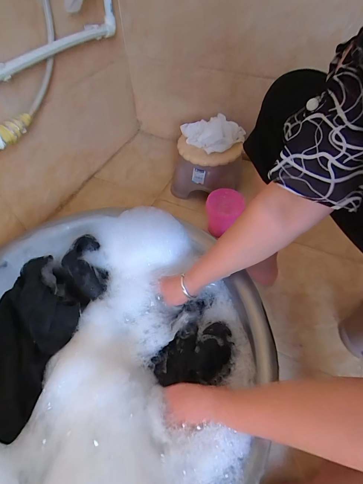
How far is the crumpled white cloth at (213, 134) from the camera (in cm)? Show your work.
Edges: (187, 143), (241, 127)
True size: about 15.9 cm
Size in the image = sqrt((241 - 187)^2 + (143 - 127)^2) = 56 px
Focal length: about 260 px
Distance = focal length * true size / size in the image = 260 * 15.9 / 56 = 73.8 cm
